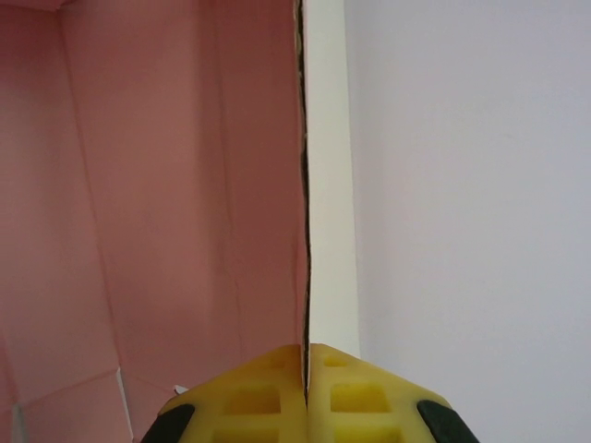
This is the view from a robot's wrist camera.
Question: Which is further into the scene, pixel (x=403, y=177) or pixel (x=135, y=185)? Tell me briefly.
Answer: From the camera's viewpoint, the farther of pixel (x=403, y=177) and pixel (x=135, y=185) is pixel (x=403, y=177).

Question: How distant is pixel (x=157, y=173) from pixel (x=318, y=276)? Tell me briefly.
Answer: From pixel (x=318, y=276) to pixel (x=157, y=173) it is 280 mm.

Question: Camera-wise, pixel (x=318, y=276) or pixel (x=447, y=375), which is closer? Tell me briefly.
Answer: Checking pixel (x=318, y=276) against pixel (x=447, y=375), the one with less depth is pixel (x=318, y=276).

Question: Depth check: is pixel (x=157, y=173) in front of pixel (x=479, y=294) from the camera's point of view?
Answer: Yes.

